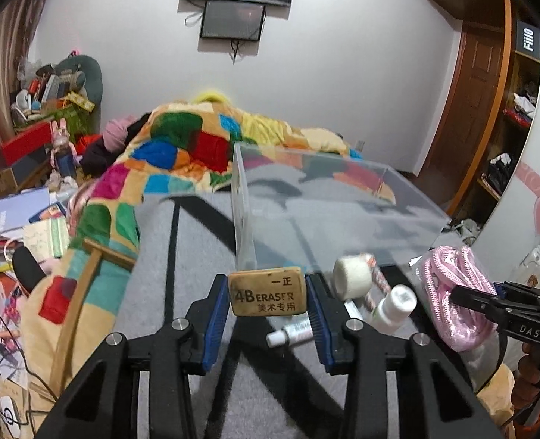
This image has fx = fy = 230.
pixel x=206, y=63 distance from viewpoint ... 1279 mm
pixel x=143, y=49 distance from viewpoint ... 1078 mm
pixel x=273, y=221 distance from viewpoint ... 172 mm
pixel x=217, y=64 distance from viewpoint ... 1301 mm
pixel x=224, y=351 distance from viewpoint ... 145 mm
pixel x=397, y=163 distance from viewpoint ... 2146 mm
